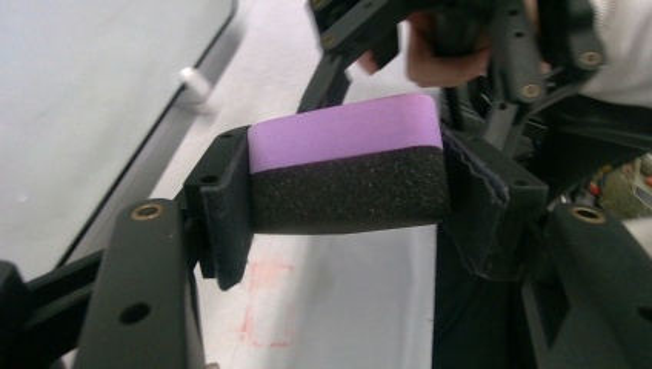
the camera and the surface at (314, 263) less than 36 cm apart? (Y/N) Y
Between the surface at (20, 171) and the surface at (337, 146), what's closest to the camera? the surface at (337, 146)
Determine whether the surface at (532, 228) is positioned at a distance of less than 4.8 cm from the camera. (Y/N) N
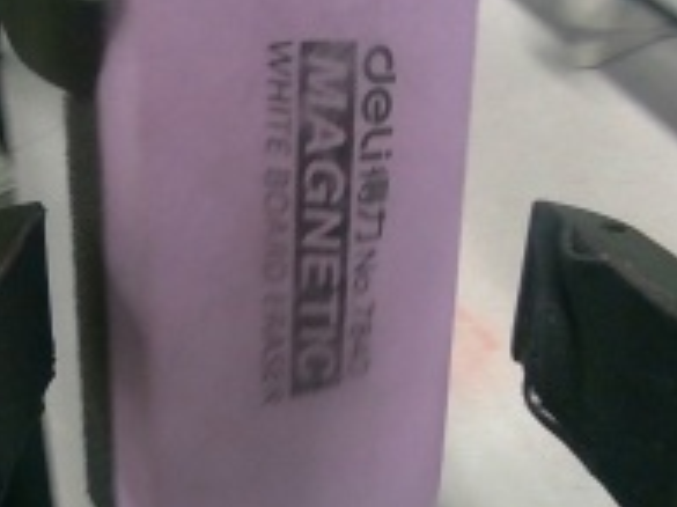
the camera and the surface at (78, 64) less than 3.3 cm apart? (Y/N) N
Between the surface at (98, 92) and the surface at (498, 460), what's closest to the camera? the surface at (98, 92)
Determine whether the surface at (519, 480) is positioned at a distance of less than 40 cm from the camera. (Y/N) Y
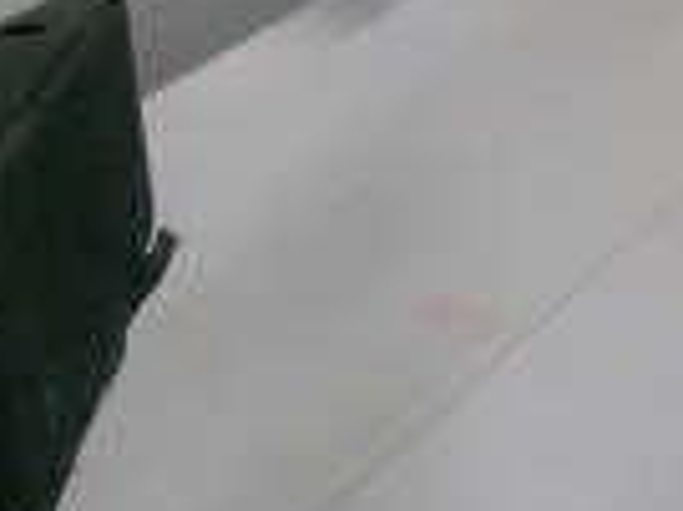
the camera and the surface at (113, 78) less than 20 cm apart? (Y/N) Y
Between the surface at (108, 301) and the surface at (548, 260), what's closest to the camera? the surface at (108, 301)
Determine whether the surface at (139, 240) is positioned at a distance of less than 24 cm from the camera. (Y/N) Y
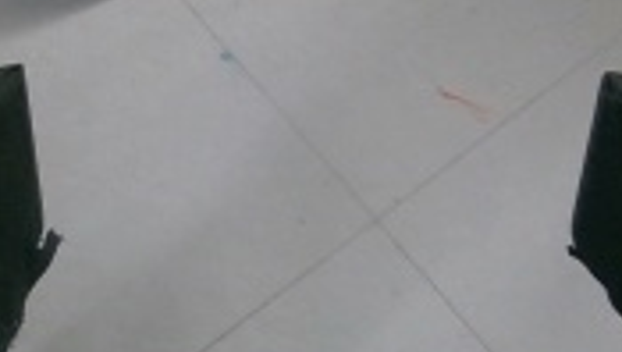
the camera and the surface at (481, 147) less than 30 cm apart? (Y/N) Y
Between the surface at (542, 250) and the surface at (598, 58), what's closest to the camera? the surface at (542, 250)
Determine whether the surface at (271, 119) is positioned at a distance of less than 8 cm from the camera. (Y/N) N
